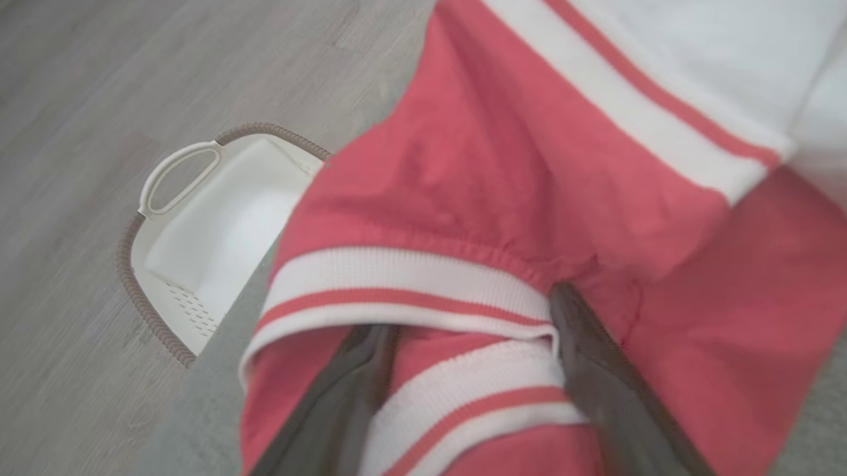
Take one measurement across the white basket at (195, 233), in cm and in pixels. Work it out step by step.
Physical size: about 24.3 cm
Edges: (142, 314), (267, 125)
Apparent size = sqrt((267 - 142)^2 + (314 - 125)^2) = 227 px
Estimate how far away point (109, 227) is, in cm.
63.5
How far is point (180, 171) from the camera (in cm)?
45.1
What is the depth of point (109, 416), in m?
0.499
